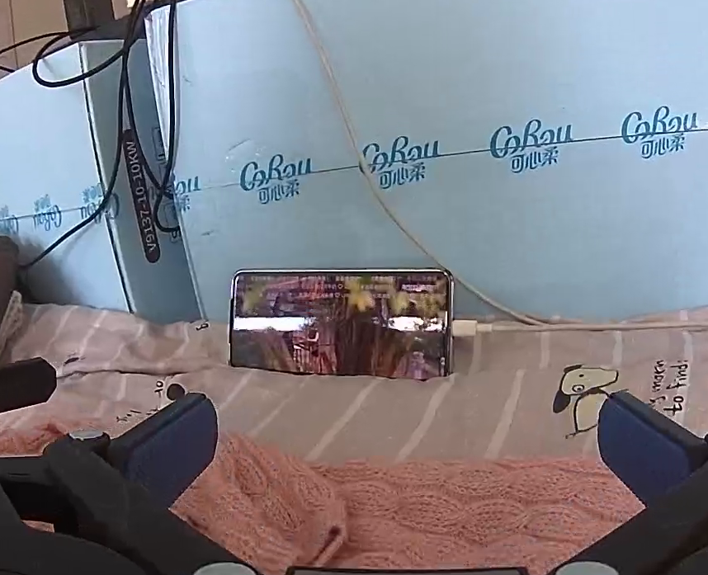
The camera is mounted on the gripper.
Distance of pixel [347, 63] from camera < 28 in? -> Yep.
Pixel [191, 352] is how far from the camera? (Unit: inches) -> Roughly 17.5 in.
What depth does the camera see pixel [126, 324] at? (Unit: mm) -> Looks like 477 mm.
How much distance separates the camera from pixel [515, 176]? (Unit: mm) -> It's roughly 375 mm from the lens.
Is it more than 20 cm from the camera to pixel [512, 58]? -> Yep.
